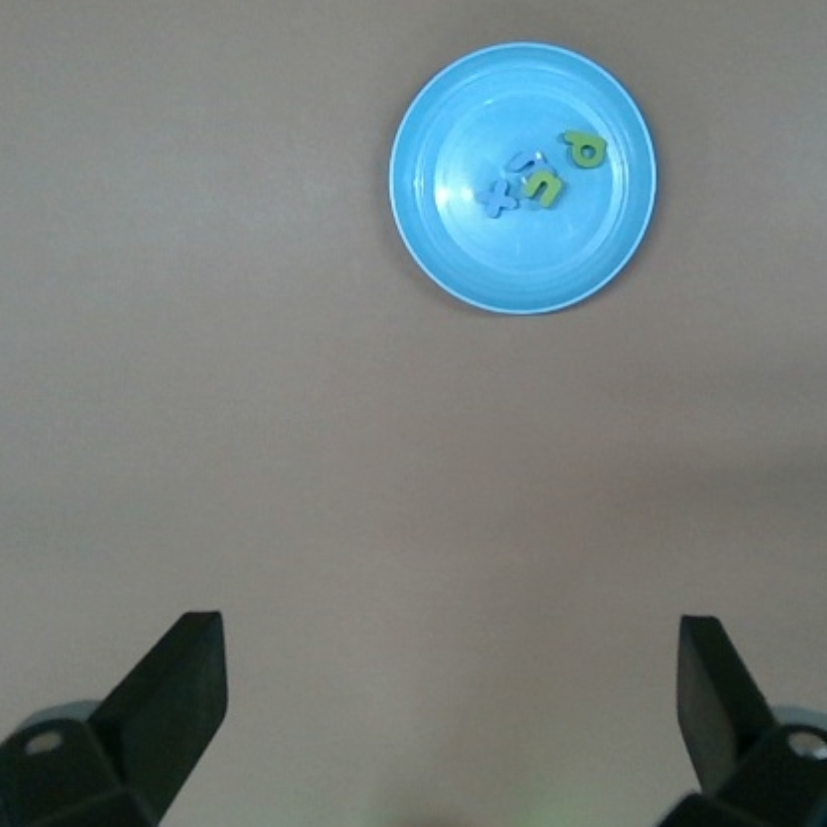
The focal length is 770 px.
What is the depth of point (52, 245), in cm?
61.4
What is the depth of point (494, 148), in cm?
58.8
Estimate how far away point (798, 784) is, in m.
0.10
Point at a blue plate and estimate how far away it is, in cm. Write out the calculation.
Location: (452, 251)
Edge pixels: (522, 42), (522, 315)
Apparent size = 315 − 42 = 273 px
True size ≈ 20.1 cm
Distance from the camera = focal length × true size ÷ apparent size = 770 × 20.1 ÷ 273 = 56.7 cm
